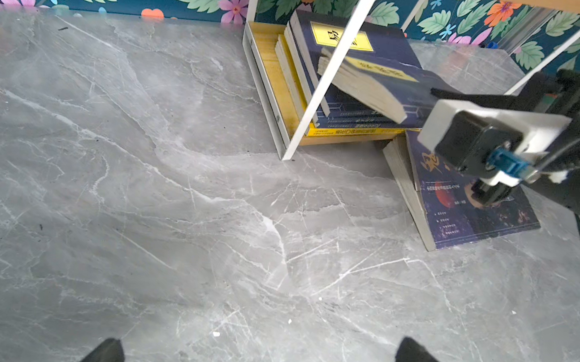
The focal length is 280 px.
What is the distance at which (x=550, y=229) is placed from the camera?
469mm

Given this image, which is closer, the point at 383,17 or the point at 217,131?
the point at 217,131

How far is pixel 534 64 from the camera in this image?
0.770 meters

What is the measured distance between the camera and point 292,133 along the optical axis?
1.075 ft

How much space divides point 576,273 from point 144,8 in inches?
28.63

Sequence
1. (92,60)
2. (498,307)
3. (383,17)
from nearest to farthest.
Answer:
1. (92,60)
2. (498,307)
3. (383,17)

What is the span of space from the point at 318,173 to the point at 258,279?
0.496 ft

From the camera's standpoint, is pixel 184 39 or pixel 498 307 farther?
pixel 184 39

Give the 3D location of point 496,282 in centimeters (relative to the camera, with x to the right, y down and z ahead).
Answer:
(25.9, 12.2, 37.7)

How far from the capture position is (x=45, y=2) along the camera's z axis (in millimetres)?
355

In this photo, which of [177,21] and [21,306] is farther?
[177,21]

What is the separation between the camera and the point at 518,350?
1.105ft

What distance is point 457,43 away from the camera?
2.432 feet

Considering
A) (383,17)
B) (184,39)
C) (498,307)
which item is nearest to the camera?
(498,307)

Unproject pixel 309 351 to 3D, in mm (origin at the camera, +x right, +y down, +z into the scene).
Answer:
(17, 149, 254)

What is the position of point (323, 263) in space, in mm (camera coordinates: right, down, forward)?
(34, 85, 302)

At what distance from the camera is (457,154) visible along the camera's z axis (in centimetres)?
19.6

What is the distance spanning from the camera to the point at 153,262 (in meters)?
0.241

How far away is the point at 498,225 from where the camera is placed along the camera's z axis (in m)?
0.411

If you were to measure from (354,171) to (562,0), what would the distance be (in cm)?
23.2

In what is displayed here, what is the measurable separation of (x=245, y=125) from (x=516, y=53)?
0.803 m

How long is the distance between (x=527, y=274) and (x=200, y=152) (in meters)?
0.456

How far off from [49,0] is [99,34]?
0.297 ft
